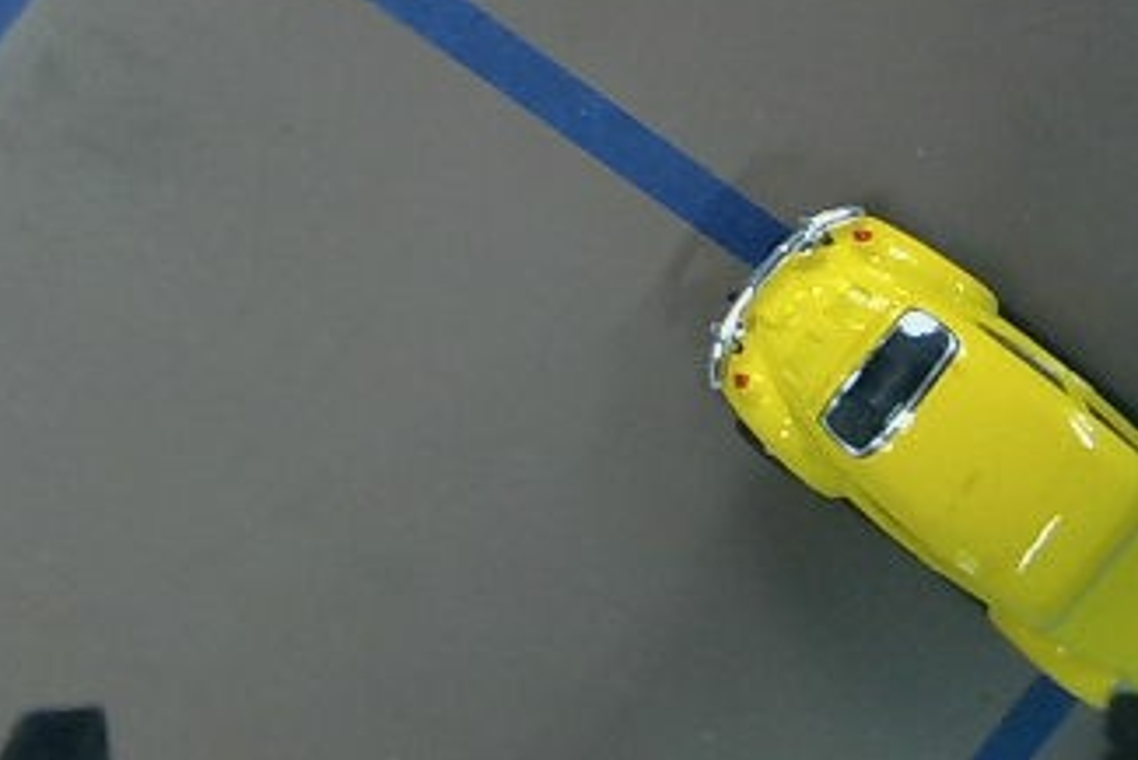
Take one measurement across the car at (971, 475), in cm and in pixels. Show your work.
Actual size ~ 3.8 cm
Edge pixels: (912, 551), (1061, 360)
Apparent size = sqrt((1061 - 912)**2 + (551 - 360)**2) = 242 px
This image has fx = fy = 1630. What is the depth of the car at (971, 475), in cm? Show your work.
Depth = focal length * actual size / apparent size = 1630 * 3.8 / 242 = 25.6 cm
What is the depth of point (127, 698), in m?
0.282
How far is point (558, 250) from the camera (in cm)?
27.1
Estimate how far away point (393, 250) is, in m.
0.269
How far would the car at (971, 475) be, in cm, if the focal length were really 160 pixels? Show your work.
Depth = focal length * actual size / apparent size = 160 * 3.8 / 242 = 2.5 cm
